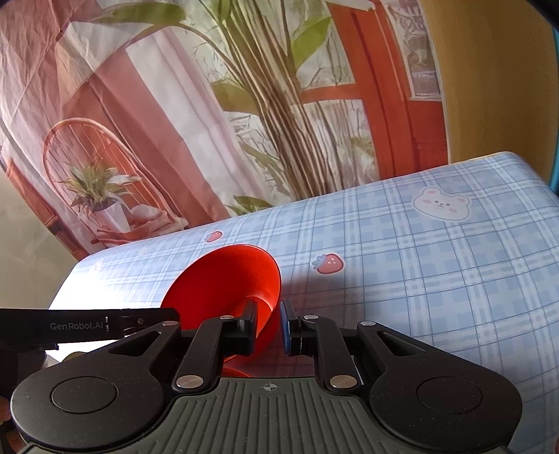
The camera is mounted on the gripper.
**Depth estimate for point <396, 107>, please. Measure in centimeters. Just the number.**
26.0

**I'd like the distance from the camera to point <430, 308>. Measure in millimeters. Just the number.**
164

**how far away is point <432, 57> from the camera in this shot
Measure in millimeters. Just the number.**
198

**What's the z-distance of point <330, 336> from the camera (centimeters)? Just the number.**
8.1

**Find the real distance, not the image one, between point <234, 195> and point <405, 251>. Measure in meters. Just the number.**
0.323

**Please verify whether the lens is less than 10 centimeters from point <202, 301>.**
No.

